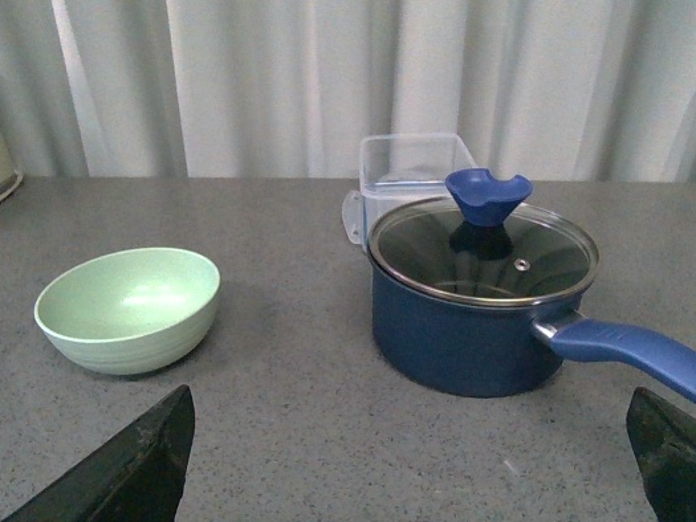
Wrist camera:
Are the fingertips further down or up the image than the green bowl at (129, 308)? down
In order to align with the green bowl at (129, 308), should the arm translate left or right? left
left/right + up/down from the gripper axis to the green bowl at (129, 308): left: 20.8 centimetres, down: 18.1 centimetres
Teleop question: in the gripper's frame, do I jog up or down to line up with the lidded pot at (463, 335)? down
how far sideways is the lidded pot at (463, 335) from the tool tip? right: 6.2 centimetres
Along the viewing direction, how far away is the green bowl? around 46.0 centimetres
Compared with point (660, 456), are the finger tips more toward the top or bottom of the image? top
